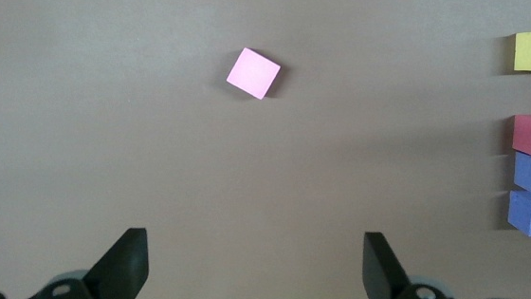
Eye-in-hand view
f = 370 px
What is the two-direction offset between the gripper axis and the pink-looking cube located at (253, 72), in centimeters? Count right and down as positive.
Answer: [-3.0, -8.8]
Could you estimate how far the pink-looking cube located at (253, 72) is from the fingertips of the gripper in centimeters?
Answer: 42.5
